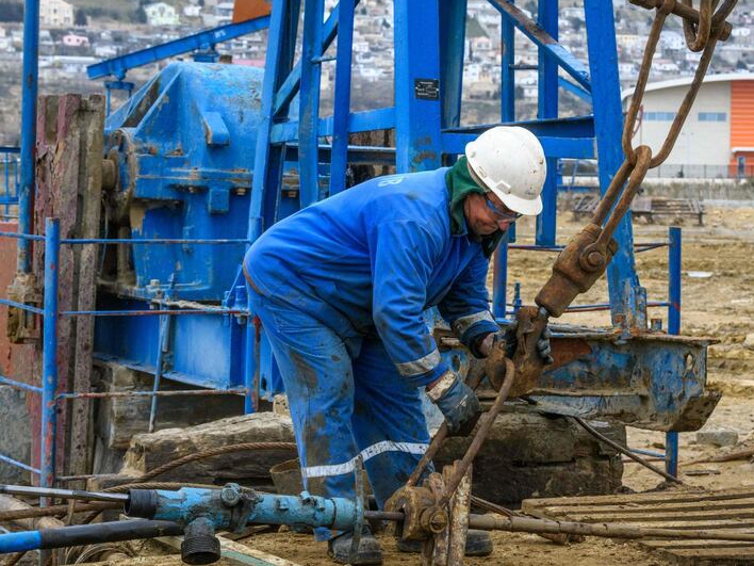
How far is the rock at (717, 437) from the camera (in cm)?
1035.9
